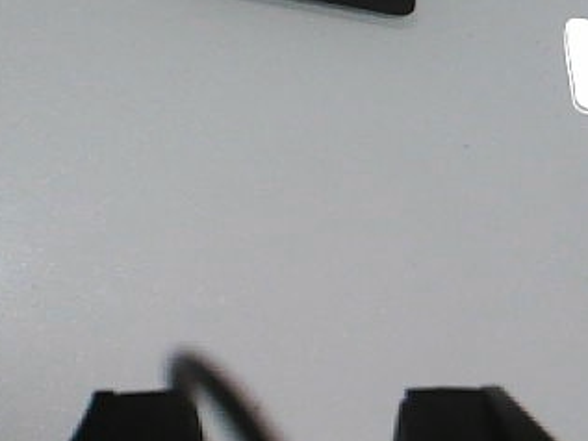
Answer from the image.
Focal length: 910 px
[request] Checking: how far is the spot at (21, 399) from my camera right now? In centimetres, please. Leave out the unit.
[reply] 36.2
[request] How far does the camera sit from the spot at (420, 214)? In centimetres, please. Leave out the unit.
[reply] 44.7
[request] Along the viewing direction, how far away is the spot at (533, 367)? In centimetres, please. Leave out the unit.
[reply] 40.6
